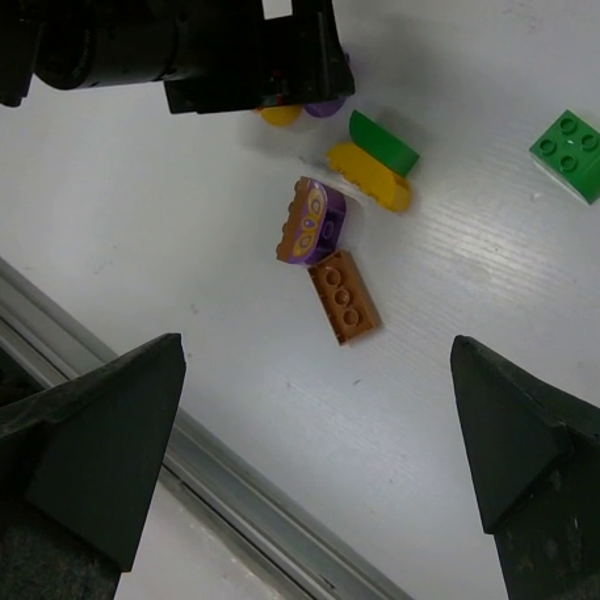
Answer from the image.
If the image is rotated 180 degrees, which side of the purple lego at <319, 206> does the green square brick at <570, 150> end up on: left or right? left
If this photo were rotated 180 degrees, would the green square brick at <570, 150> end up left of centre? yes
